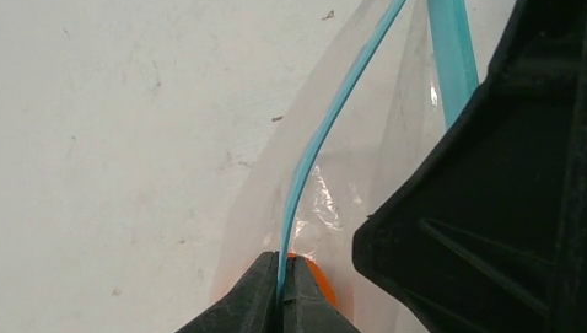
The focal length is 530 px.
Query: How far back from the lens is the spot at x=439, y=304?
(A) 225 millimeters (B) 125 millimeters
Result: (B) 125 millimeters
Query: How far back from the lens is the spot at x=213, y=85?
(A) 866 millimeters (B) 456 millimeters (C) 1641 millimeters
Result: (B) 456 millimeters
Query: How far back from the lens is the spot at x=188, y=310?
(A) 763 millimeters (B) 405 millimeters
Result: (B) 405 millimeters
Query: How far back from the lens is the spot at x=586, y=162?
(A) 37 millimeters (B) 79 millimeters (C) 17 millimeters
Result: (B) 79 millimeters
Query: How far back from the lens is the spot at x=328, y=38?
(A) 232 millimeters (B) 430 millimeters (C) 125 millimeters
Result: (B) 430 millimeters
